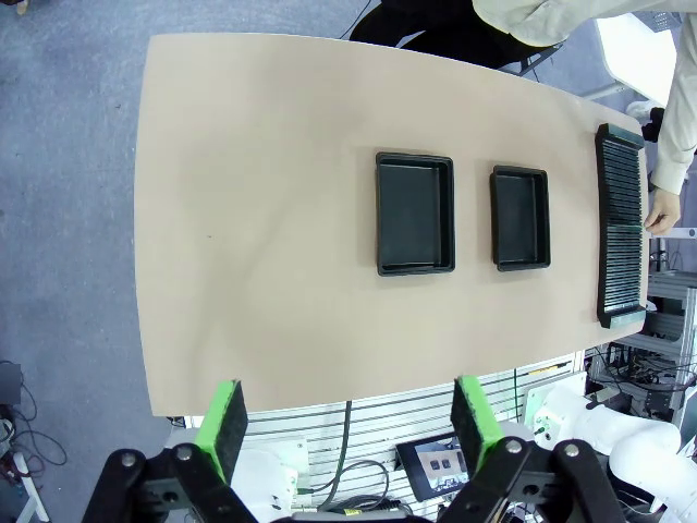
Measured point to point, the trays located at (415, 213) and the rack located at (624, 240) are 59 cm apart.
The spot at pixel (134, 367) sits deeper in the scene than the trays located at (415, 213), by 68 cm.
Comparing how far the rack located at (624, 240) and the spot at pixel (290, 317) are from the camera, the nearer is the spot at pixel (290, 317).
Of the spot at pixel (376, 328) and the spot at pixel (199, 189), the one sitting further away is the spot at pixel (376, 328).
